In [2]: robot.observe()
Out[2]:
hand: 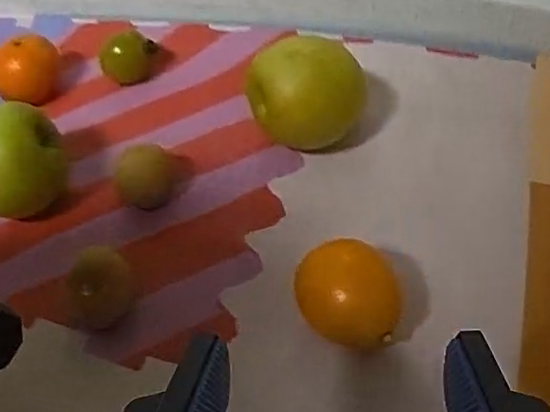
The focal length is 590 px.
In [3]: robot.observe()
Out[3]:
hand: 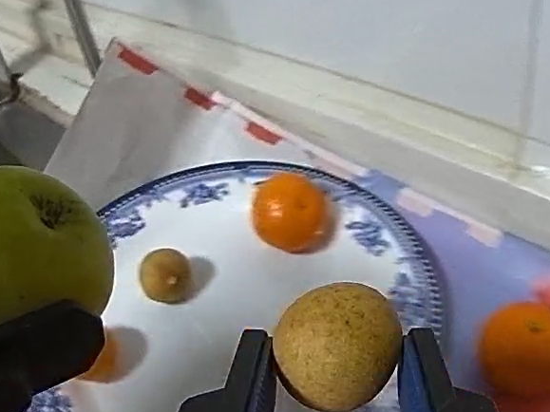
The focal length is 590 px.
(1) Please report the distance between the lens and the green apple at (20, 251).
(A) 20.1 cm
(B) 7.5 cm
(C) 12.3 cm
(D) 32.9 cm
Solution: C
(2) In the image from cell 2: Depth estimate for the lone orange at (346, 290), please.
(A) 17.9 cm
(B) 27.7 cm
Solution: A
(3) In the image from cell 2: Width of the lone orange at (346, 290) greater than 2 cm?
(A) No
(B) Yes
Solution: B
